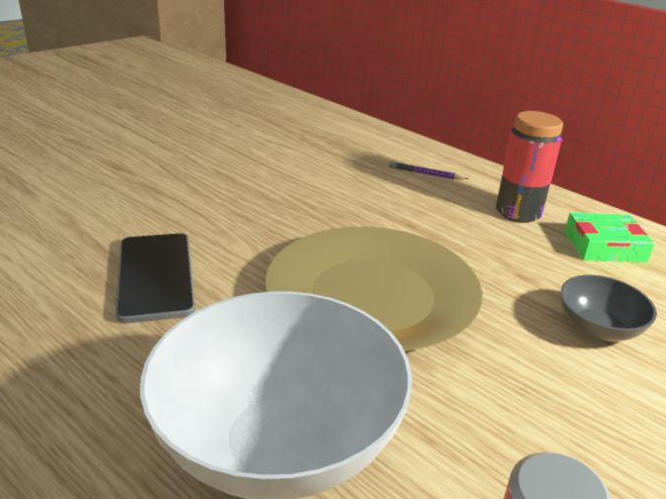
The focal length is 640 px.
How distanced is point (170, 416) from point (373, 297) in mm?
262

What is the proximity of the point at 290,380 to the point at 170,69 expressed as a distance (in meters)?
0.94

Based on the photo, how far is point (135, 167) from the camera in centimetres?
92.6

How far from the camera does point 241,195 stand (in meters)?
0.87

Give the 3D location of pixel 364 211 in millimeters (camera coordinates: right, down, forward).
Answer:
(42, -50, 852)

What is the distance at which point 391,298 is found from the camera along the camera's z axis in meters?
0.68

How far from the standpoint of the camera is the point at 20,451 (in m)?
0.50

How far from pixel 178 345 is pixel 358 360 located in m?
0.15

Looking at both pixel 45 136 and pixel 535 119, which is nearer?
pixel 535 119

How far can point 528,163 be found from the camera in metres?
0.80

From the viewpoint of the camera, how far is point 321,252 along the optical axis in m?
0.74

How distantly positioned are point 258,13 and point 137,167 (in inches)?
30.99

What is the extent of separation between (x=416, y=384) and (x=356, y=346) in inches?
2.89

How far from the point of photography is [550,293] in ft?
2.33

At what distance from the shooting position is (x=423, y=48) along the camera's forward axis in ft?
4.17

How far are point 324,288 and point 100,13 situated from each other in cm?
125.4

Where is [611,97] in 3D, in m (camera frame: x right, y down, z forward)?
(0.465, -0.253, 1.048)

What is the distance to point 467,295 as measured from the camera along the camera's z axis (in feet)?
2.20

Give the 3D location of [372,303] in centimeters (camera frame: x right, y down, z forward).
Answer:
(4.1, 5.7, 67.2)
